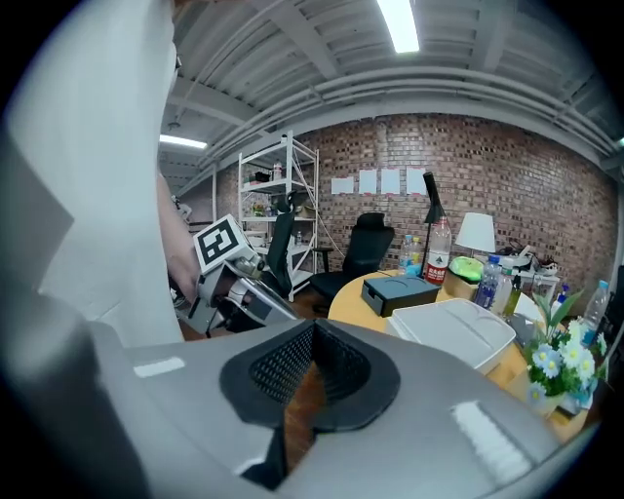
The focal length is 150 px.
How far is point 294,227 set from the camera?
2.130 m

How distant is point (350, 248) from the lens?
1.539 m

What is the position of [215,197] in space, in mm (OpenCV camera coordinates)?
(-2419, -1242, 3186)

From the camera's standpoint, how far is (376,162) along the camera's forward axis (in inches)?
57.03

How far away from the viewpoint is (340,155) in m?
1.640

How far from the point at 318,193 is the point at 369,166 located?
726 millimetres

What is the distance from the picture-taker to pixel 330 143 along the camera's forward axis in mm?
1671

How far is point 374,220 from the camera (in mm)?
1327

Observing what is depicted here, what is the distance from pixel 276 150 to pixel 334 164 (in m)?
0.731

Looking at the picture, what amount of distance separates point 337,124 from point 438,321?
2.175m

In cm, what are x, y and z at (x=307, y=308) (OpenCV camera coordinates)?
(-6.1, 70.2, 160.5)

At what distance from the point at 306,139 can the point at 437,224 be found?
2.042m

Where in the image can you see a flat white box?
[452,333]

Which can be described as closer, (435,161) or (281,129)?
(435,161)

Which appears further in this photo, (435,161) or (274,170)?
(274,170)

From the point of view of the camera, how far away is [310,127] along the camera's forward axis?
174.7cm

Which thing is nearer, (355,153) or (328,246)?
(355,153)

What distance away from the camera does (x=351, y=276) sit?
1.435 meters
